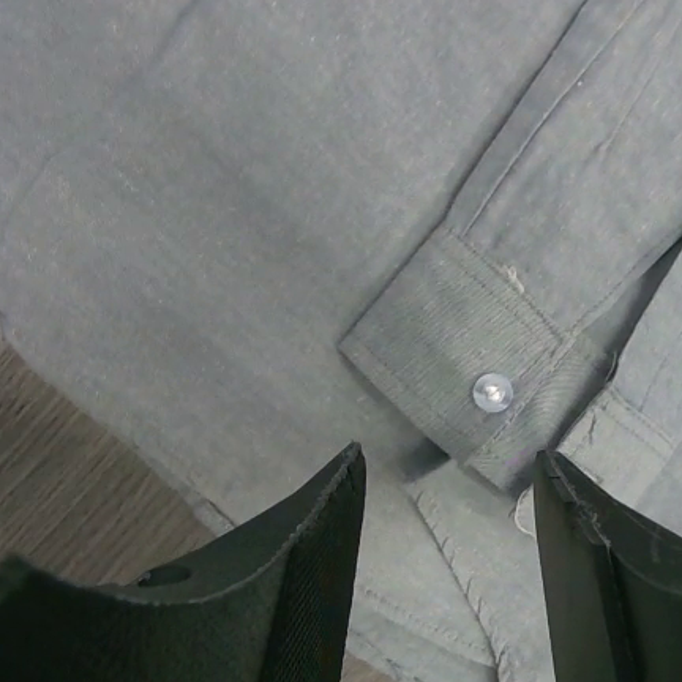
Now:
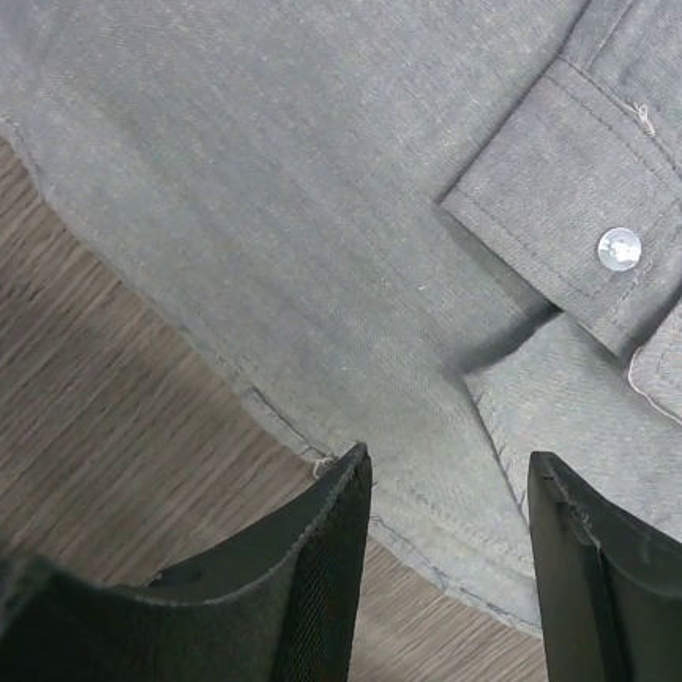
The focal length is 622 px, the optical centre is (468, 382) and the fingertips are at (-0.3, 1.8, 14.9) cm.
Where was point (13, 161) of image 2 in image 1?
out of view
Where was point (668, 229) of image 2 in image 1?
[540, 375]
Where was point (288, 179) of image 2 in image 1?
[232, 310]
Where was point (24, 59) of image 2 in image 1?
out of view
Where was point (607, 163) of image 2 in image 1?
[480, 315]
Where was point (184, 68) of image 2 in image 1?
[135, 222]
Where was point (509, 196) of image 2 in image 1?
[394, 341]
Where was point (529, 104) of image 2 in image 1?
[415, 263]
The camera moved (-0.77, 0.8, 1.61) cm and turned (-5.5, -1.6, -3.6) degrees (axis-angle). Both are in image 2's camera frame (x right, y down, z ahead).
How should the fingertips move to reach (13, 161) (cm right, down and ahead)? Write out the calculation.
In image 1: out of view, so can't triangulate
Depth ≈ 16.0 cm
Right of the camera ≈ -11.9 cm
Down from the camera ≈ -5.8 cm
Offset = (right, down, depth) − fingertips = (-11.9, -5.8, 16.0) − (-0.3, 1.8, 14.9) = (-11.6, -7.6, 1.1) cm
Between the fingers? no
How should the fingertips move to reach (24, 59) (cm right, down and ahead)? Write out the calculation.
In image 1: out of view, so can't triangulate
Depth ≈ 15.3 cm
Right of the camera ≈ -11.1 cm
Down from the camera ≈ -8.1 cm
Offset = (right, down, depth) − fingertips = (-11.1, -8.1, 15.3) − (-0.3, 1.8, 14.9) = (-10.8, -9.9, 0.4) cm
Between the fingers? no
